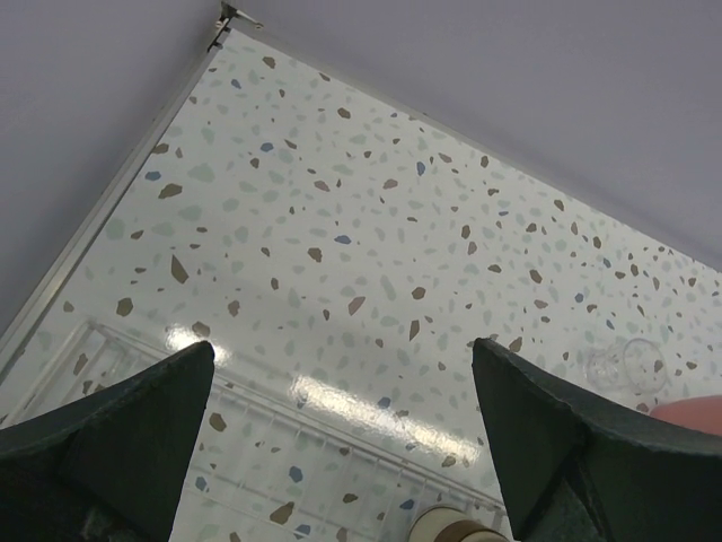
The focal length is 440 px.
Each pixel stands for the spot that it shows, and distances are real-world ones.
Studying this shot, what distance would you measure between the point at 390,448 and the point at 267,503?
133 mm

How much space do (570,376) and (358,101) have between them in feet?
1.482

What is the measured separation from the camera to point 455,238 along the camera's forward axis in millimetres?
565

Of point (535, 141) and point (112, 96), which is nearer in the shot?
point (112, 96)

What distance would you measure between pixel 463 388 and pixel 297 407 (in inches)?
7.51

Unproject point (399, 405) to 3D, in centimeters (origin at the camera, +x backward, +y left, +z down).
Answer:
(-47.8, -3.4, 14.3)

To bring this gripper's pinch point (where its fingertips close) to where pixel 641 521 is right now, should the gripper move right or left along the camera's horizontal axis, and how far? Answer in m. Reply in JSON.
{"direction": "right", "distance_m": 0.047}

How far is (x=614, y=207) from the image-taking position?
66.2cm

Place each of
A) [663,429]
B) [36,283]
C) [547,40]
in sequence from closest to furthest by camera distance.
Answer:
[663,429], [36,283], [547,40]

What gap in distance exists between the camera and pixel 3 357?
389 mm

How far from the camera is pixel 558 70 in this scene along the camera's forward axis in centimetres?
50.8

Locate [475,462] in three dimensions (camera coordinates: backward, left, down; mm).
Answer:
(-484, -119, 208)

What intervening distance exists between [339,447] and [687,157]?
553 millimetres

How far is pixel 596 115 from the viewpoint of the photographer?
543 mm

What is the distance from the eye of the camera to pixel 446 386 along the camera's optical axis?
50.1cm

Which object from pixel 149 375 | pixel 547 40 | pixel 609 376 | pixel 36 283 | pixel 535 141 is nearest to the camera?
pixel 149 375

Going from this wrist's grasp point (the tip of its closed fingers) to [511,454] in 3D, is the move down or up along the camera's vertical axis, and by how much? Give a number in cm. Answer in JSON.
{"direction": "down", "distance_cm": 2.2}

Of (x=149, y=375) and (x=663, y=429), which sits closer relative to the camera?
(x=663, y=429)

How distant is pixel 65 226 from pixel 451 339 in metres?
0.434

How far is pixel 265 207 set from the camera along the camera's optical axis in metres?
0.503

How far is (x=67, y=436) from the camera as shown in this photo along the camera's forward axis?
76 millimetres

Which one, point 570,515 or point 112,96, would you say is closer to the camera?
point 570,515

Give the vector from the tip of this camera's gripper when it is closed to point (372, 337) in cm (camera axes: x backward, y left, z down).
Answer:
(-34.5, -1.3, 4.5)

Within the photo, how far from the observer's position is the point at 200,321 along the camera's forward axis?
44.5 cm

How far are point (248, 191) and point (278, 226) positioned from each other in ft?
0.174

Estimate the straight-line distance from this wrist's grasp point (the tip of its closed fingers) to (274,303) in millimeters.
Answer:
338

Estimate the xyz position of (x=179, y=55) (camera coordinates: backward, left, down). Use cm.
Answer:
(-52.9, 22.9, -26.5)
